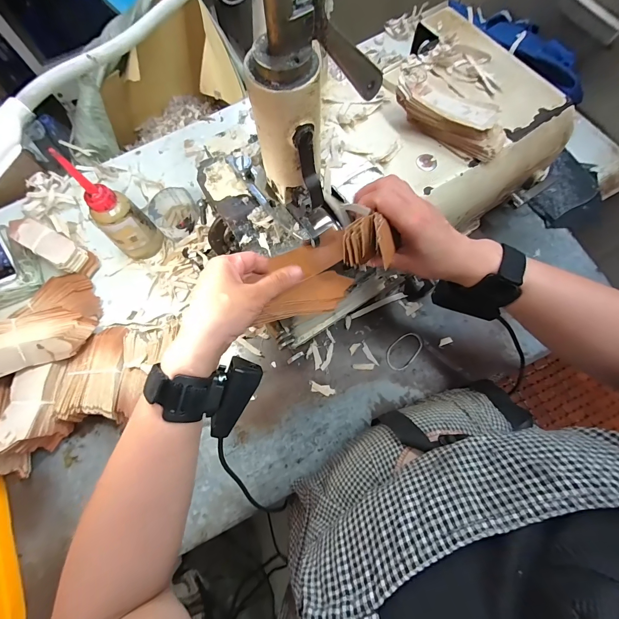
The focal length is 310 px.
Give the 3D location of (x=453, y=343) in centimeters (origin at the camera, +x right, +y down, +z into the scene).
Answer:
(20.8, 4.9, 44.8)

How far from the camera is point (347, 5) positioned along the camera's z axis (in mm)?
744

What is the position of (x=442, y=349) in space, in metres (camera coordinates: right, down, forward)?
(0.193, 0.058, 0.447)

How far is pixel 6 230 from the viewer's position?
448 millimetres

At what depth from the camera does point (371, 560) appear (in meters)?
0.176

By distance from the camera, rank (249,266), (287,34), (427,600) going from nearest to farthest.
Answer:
(427,600) → (287,34) → (249,266)

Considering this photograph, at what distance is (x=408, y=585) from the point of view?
159 millimetres

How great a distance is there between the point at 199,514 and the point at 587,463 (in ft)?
1.311

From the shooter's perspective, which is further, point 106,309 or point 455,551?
point 106,309

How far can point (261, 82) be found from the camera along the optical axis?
0.635 ft

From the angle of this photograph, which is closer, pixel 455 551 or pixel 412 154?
pixel 455 551

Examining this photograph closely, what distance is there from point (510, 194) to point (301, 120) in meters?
0.362

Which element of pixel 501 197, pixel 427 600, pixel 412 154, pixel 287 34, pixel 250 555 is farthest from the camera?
pixel 250 555

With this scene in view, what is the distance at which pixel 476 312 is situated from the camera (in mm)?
355

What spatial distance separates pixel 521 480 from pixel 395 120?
1.299 ft

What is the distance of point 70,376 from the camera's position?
39.5 centimetres

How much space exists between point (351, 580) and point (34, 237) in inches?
21.86

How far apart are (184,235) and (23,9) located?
1.827 m

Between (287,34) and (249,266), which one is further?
(249,266)

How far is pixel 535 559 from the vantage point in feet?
0.503

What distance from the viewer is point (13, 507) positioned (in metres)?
0.382

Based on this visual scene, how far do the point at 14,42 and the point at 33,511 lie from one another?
5.205ft

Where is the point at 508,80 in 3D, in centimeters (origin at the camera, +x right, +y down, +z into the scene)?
(25.6, -29.5, 39.9)
